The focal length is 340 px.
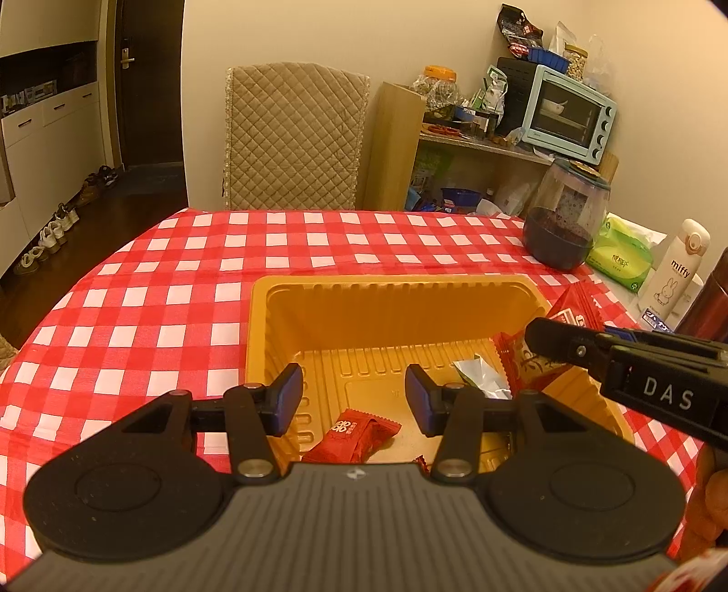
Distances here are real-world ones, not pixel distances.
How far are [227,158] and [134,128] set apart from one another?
2.217 metres

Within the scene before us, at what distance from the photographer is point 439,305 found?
1.006ft

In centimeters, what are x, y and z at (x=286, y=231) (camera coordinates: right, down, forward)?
(-9.3, -7.7, 45.3)

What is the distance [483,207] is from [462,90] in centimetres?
47.5

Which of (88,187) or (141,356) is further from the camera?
(88,187)

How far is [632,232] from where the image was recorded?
18.17 inches

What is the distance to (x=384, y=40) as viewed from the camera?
3.163 ft

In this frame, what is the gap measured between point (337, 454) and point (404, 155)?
0.896m

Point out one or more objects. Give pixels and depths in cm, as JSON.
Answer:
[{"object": "yellow tray", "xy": [396, 285], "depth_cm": 28.9}]

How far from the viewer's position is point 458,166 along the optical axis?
51.62 inches

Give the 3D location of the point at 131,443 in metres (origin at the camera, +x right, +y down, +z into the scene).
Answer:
(-0.050, 0.035, 0.059)

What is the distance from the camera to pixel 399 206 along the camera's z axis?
1.003 meters

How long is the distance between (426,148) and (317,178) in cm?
49.8

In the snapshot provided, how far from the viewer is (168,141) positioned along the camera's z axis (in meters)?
2.355

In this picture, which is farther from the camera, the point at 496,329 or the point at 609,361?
the point at 496,329

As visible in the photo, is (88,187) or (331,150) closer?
(331,150)

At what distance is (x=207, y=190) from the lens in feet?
3.972

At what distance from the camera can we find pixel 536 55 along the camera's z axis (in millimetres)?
811
